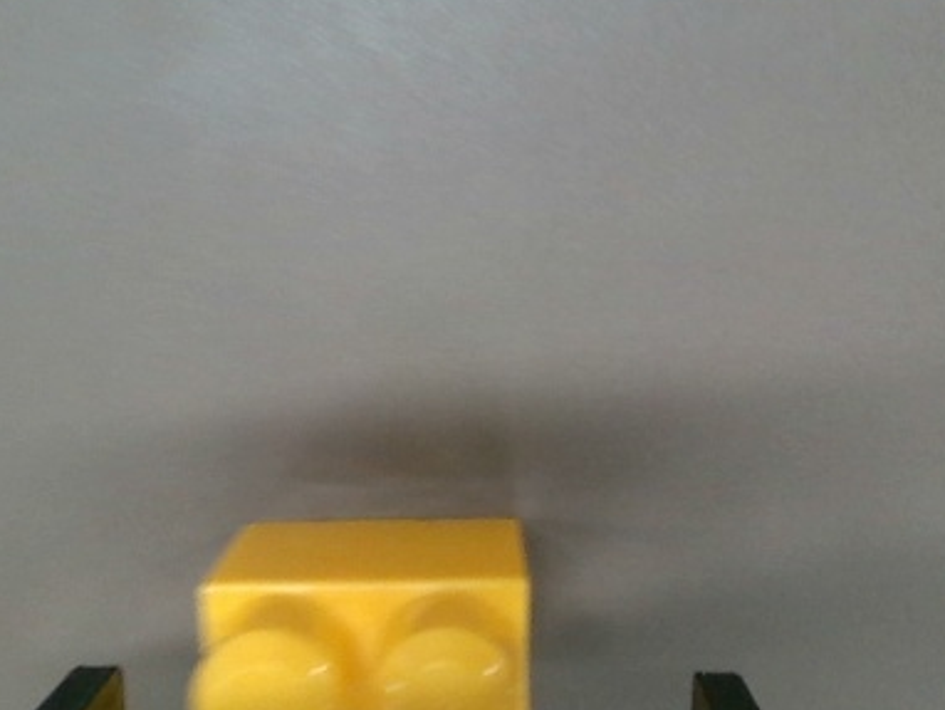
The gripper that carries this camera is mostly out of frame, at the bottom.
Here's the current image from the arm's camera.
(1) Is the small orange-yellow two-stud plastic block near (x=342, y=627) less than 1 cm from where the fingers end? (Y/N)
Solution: N
